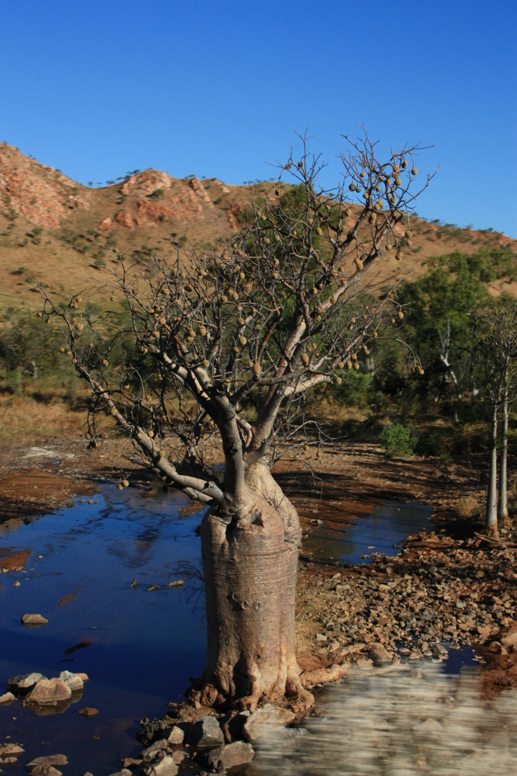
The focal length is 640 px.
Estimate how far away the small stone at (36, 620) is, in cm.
666.4
